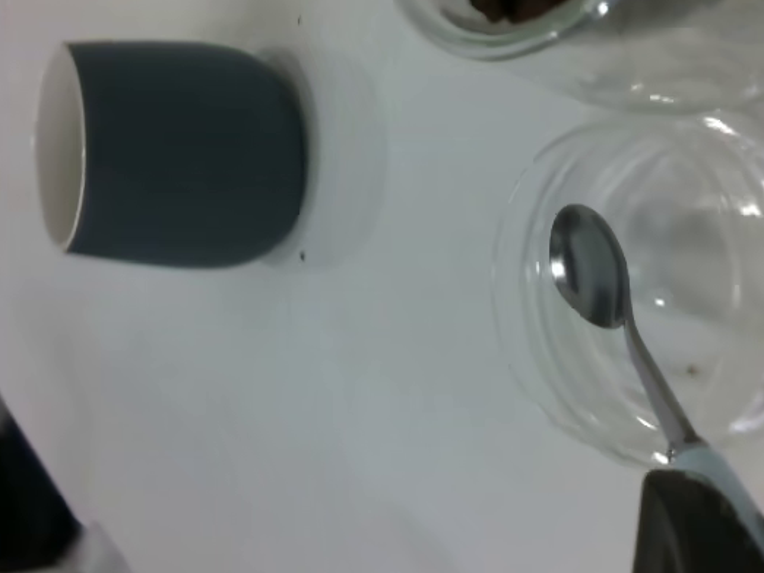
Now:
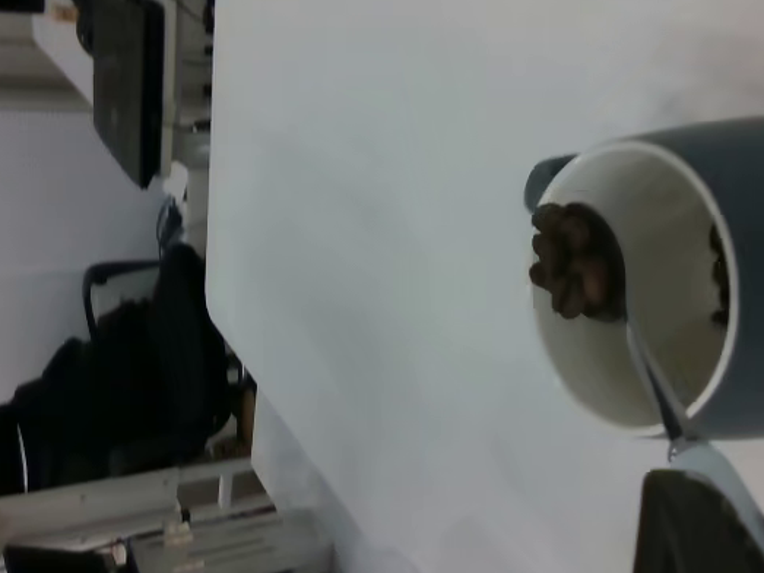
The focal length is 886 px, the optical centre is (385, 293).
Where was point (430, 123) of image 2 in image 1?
hidden
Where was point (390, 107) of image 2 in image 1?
hidden
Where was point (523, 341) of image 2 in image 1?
[151, 299]
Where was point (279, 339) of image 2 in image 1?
[29, 372]
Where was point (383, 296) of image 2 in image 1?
[83, 299]
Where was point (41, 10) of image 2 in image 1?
out of view
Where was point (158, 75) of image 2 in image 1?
out of view
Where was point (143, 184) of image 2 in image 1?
out of view
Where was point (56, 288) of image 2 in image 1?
out of view
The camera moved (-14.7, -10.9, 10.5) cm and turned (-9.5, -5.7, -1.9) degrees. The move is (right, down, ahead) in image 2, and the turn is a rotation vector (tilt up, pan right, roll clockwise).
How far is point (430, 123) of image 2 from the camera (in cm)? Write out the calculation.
Same point in image 1: hidden, so can't triangulate
Depth ≈ 47.2 cm
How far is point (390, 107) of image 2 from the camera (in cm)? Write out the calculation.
Same point in image 1: hidden, so can't triangulate
Depth ≈ 50.8 cm
